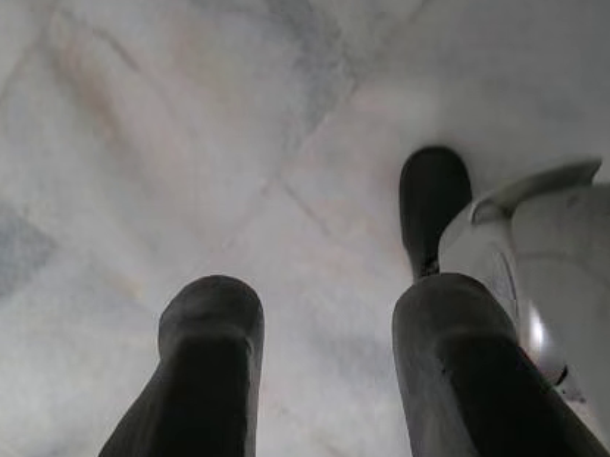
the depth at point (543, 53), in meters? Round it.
0.55 m.
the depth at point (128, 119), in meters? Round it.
0.58 m.
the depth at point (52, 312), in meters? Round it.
0.60 m.
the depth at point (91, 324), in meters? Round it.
0.60 m.
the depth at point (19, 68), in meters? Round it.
0.57 m.
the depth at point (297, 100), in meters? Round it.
0.57 m.
